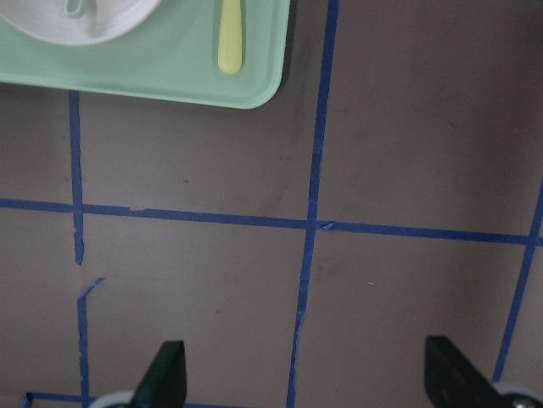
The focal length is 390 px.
1. Should the end effector go left or right so it's aligned with the blue tape grid at pixel (x=78, y=208)?
left
2. Should the end effector go left or right so it's aligned with the plate at pixel (x=42, y=19)?
left
3. camera image wise should i go up or down to be aiming at the blue tape grid at pixel (x=78, y=208)
up
4. Still short of the blue tape grid at pixel (x=78, y=208) after the jaws advance 20 cm straight ahead?
yes
